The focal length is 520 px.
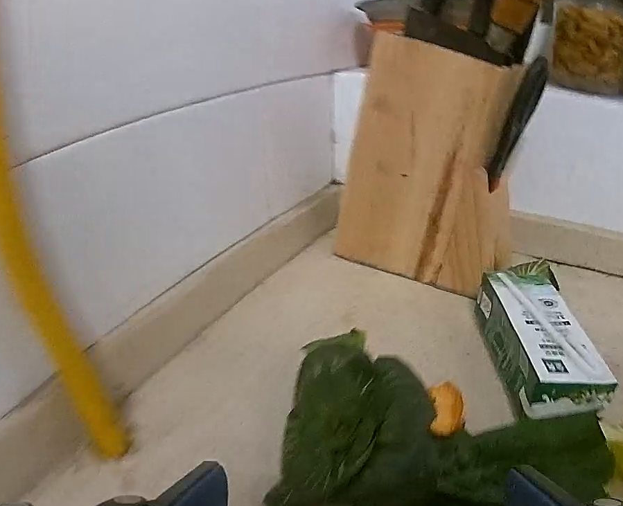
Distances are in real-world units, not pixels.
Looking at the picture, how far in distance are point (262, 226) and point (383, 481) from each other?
1.044 ft

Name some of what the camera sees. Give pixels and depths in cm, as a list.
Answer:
- wooden knife block (430, 175): 40.8 cm
- dark green leaves (361, 439): 21.5 cm
- yellow pipe (14, 237): 24.1 cm
- counter (236, 349): 37.6 cm

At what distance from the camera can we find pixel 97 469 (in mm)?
272

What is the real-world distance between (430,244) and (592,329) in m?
0.154

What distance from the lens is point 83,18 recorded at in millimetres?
269

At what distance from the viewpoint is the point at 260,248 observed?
1.519 feet

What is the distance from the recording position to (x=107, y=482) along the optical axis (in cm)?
26.2

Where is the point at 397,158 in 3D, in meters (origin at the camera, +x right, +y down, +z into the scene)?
(0.069, -0.079, 0.423)

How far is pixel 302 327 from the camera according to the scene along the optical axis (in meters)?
0.397

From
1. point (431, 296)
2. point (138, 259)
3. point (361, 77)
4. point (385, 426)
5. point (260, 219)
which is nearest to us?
point (385, 426)

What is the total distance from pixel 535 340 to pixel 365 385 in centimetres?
13.0

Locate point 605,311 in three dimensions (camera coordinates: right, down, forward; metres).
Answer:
(0.254, 0.042, 0.397)

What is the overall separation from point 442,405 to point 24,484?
0.840ft

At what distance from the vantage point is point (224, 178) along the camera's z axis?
42.3 centimetres

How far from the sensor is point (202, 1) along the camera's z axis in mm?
354

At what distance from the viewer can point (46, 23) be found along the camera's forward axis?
248 mm

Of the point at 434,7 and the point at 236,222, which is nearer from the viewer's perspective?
the point at 434,7

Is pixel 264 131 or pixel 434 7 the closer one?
pixel 434 7
